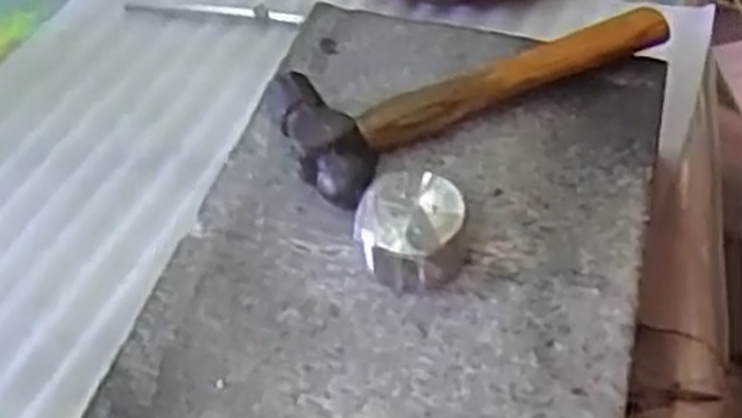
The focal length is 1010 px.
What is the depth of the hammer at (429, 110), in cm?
38.3
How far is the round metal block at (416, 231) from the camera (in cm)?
32.2
